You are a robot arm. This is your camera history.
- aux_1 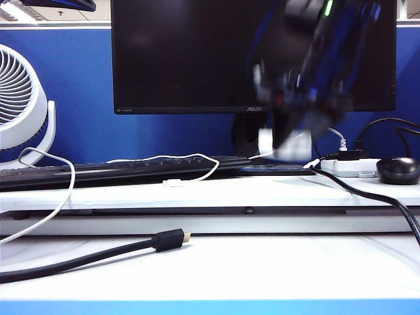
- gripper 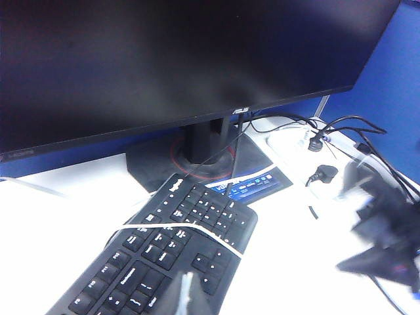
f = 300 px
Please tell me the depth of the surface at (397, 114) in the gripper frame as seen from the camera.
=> 27.3 inches
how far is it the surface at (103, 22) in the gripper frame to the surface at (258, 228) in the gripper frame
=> 13.3 inches
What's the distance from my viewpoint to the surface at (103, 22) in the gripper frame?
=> 10.1 inches
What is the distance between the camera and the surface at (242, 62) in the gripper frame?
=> 15.3 inches
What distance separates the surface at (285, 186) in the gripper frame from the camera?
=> 21.1 inches
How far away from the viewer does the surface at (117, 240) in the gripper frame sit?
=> 14.0 inches
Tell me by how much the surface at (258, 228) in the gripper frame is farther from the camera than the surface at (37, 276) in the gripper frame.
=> 4.2 inches
